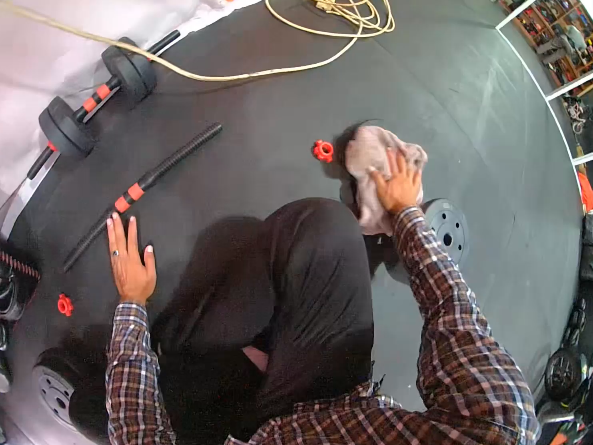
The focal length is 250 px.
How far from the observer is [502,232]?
691mm

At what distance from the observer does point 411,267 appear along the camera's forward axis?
1.393ft

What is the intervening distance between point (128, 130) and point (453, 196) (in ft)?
3.052

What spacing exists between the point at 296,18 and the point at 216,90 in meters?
0.398

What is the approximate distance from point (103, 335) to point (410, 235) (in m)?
0.730

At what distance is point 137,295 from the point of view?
39.0 centimetres

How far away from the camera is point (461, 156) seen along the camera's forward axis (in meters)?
0.706

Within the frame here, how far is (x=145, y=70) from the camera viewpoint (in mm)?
364

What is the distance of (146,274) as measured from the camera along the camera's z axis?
0.413m

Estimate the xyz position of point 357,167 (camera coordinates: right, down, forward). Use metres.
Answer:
(0.133, -0.116, 0.509)

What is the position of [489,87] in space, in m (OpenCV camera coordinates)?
(1.072, -0.712, 0.874)

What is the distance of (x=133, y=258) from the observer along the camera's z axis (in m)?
0.403

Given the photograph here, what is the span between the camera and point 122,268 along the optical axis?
1.283ft

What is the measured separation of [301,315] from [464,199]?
0.669m

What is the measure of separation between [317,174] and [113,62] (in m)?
0.548

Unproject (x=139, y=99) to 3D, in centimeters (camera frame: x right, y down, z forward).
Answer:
(-37.8, -29.6, 44.9)

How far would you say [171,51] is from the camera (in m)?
0.507
